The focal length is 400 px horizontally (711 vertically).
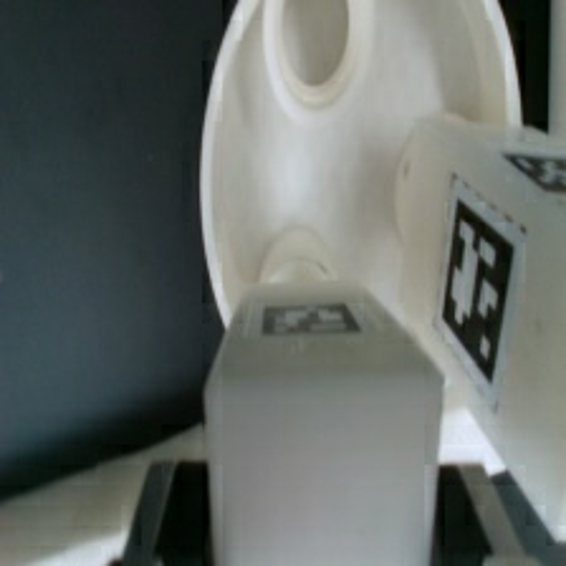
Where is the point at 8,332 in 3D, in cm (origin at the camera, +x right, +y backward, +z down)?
(-12.0, -17.2, 1.3)

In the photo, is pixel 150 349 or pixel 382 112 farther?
pixel 150 349

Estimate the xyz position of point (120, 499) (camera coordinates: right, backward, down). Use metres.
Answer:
(-0.070, -0.168, 0.052)

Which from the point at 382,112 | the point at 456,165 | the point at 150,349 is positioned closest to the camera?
the point at 456,165

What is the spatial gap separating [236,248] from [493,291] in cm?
9.5

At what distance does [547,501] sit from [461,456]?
5.7cm

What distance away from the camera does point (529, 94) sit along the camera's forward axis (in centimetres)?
16.4

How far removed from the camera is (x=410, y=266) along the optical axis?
0.516 ft

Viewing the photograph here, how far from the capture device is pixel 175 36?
14.7 cm

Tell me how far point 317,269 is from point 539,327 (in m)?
0.08

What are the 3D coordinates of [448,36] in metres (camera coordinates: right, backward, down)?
(0.059, -0.147, -0.050)

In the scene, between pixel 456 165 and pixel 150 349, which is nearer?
pixel 456 165

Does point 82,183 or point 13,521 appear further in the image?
point 13,521

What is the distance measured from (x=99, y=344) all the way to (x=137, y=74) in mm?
69

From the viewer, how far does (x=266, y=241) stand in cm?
16.4

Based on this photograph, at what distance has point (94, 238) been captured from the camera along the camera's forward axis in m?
0.16

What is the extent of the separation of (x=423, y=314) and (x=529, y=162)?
0.163 feet

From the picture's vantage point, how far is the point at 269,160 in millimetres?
157

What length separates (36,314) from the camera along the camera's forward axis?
171 mm

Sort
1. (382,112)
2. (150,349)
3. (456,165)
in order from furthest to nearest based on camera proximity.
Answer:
1. (150,349)
2. (382,112)
3. (456,165)

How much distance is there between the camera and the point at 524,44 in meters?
0.16

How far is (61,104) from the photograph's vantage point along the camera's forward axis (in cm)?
15.1

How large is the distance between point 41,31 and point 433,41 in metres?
0.14
